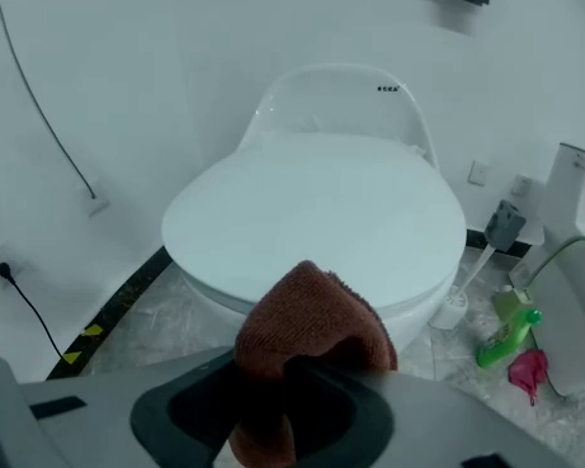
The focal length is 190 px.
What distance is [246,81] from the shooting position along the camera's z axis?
0.668m

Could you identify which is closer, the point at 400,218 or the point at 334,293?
the point at 334,293

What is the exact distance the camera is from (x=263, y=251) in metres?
0.124

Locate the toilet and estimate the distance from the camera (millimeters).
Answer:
(320, 208), 158 millimeters

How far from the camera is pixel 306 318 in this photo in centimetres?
7.1

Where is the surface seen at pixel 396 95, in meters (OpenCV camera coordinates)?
(0.236, -0.309, 0.360)

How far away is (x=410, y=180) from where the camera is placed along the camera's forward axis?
0.193 m

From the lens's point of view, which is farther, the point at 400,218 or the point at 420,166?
the point at 420,166

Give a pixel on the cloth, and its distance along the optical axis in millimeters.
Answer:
(310,312), 72 millimeters

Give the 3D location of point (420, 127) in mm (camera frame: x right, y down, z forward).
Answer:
(270, -225, 344)

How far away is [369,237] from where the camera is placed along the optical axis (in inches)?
5.11

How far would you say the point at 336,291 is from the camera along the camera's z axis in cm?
7.5

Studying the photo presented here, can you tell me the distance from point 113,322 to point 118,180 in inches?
19.79

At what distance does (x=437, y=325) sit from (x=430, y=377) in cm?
16.1

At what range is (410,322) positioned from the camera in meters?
0.129

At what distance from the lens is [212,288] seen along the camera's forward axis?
0.105 metres

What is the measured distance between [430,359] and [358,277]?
0.551 meters

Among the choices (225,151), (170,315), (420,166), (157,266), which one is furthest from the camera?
(225,151)

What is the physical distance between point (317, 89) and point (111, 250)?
785mm
